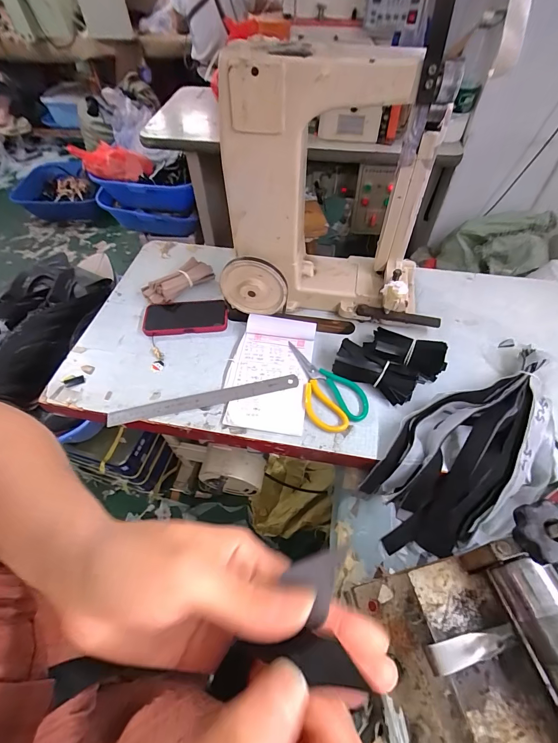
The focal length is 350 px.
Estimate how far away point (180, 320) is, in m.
0.697
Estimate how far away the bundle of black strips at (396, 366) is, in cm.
59.9
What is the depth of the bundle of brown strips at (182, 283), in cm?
74.2
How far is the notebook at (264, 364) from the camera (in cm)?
62.0
